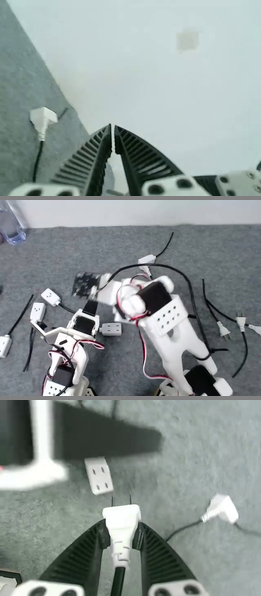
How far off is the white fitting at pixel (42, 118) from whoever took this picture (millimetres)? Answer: 316 millimetres
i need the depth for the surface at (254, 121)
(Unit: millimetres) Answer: 608 millimetres
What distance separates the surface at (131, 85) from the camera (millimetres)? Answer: 496 millimetres
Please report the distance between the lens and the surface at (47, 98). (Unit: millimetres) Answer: 407 millimetres
